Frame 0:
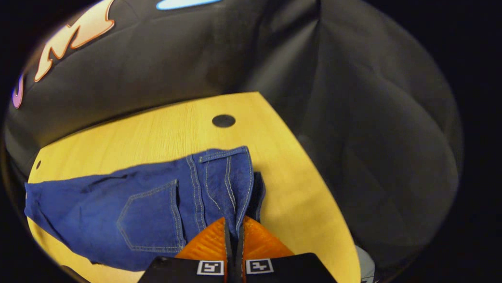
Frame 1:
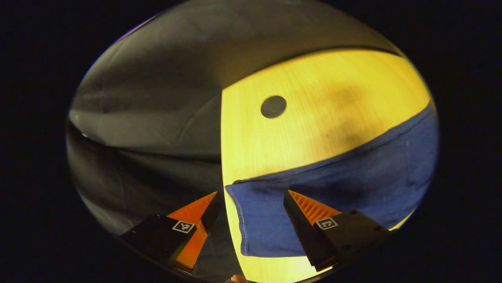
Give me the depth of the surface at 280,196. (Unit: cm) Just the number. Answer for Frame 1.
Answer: 15.7
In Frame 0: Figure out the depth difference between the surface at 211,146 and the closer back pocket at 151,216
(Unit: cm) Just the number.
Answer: 12.2
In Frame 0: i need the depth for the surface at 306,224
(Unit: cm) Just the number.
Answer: 17.1
